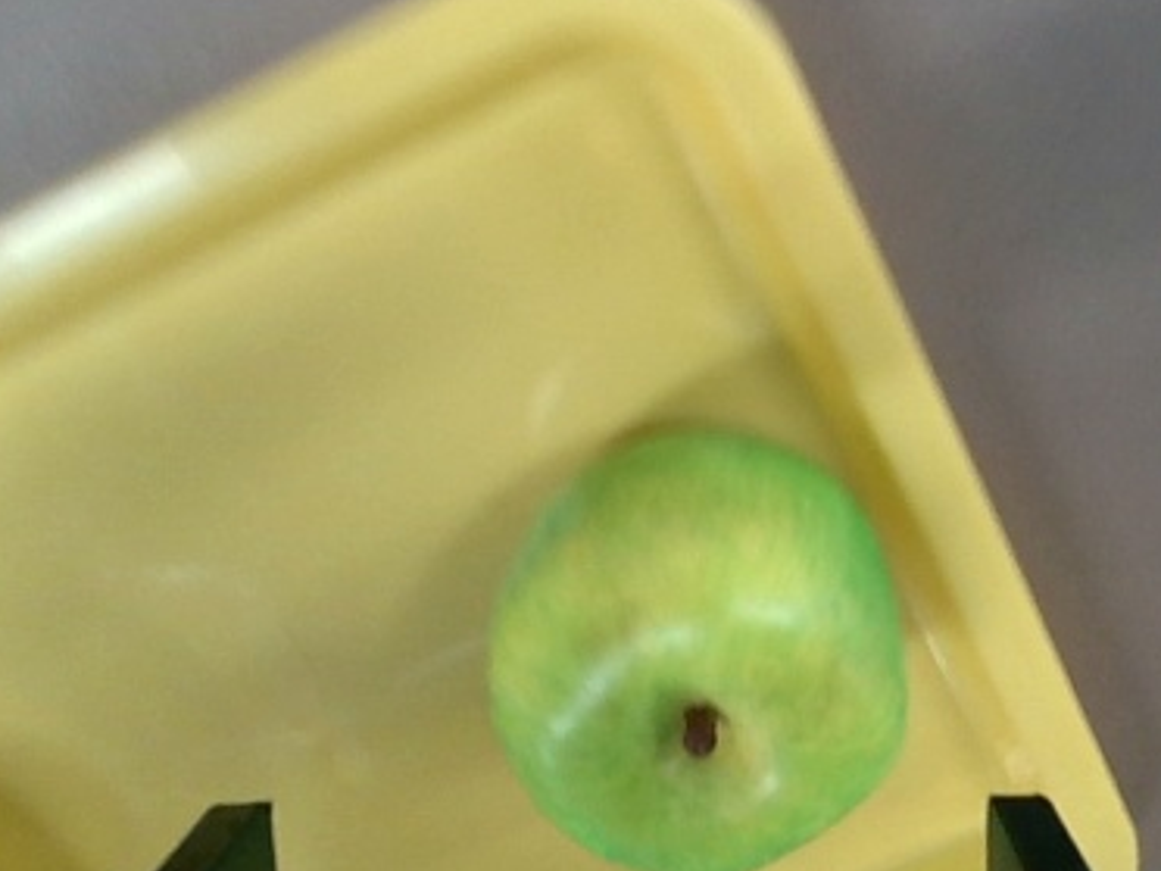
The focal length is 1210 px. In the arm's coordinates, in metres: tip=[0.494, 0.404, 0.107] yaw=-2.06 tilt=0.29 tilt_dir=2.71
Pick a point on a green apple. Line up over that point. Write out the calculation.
Green apple: at (694, 629)
Going straight down, the gripper lands at: (642, 579)
Error right in the image ≈ 0.009 m
Error up in the image ≈ -0.006 m
Image right, in the arm's axes = (cos(yaw), sin(yaw)) = (cos(-2.06), sin(-2.06)) = (-0.470, -0.883)
Image up, in the arm's axes = (-sin(yaw), cos(yaw)) = (0.883, -0.470)
Move = error right · image right + error up · image up = 0.009 · (-0.470, -0.883) + (-0.006) · (0.883, -0.470) = (-0.010, -0.005) m
Goal = tip + move = (0.494, 0.404) + (-0.010, -0.005) = (0.484, 0.399) m
Distance to move = √((-0.010)² + (-0.005)²) = 0.011 m
Lined up before the move (within 0.02 m)? 0.011 < 0.02, so yes
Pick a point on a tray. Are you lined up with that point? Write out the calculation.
Tray: at (120, 526)
Going straight down, the gripper lands at: (642, 579)
Error right in the image ≈ -0.118 m
Error up in the image ≈ -0.013 m (measured parallel to the ground, though from here the point appears above the landing spot)
Image right, in the arm's axes = (cos(yaw), sin(yaw)) = (cos(-2.06), sin(-2.06)) = (-0.470, -0.883)
Image up, in the arm's axes = (-sin(yaw), cos(yaw)) = (0.883, -0.470)
Move = error right · image right + error up · image up = -0.118 · (-0.470, -0.883) + (-0.013) · (0.883, -0.470) = (0.044, 0.110) m
Goal = tip + move = (0.494, 0.404) + (0.044, 0.110) = (0.538, 0.514) m
Distance to move = √(0.044² + 0.110²) = 0.118 m
Lined up (within 0.02 m)? 0.118 ≥ 0.02, so no
